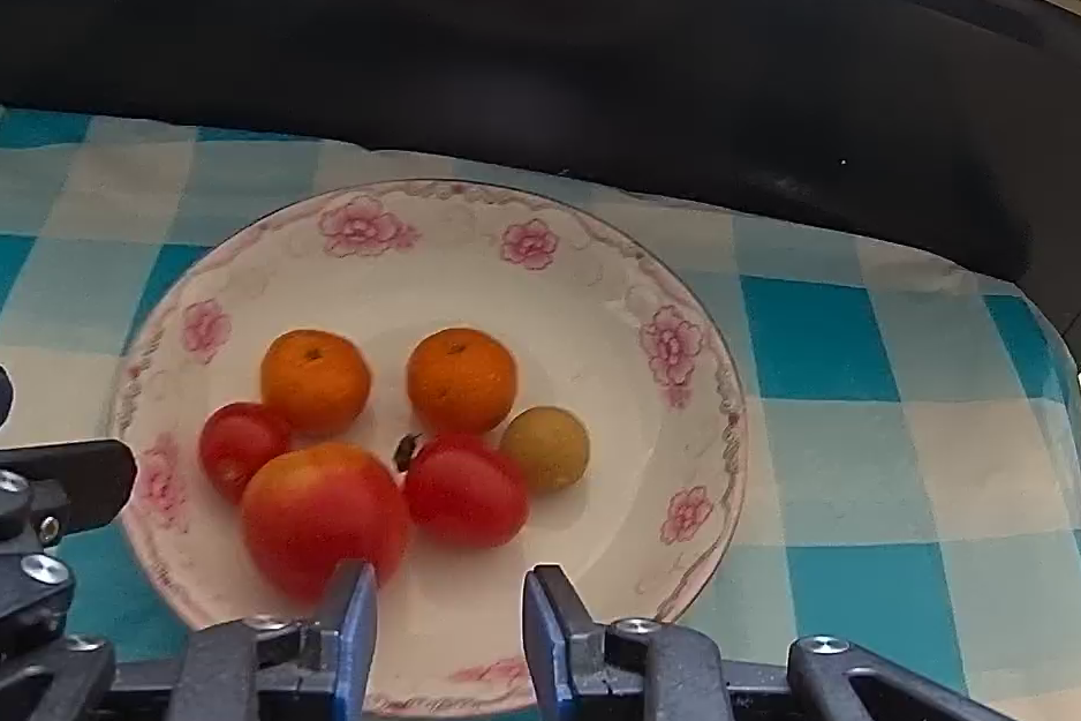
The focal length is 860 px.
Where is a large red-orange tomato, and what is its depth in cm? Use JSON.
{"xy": [322, 518], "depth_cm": 20.5}
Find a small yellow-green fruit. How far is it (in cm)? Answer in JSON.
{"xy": [546, 449], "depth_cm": 23.7}
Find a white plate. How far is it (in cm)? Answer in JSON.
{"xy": [679, 460], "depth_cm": 24.4}
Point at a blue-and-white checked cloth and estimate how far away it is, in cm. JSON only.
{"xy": [875, 345], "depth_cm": 29.2}
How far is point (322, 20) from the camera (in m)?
0.301
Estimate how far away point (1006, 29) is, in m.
0.225
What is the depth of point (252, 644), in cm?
9.3
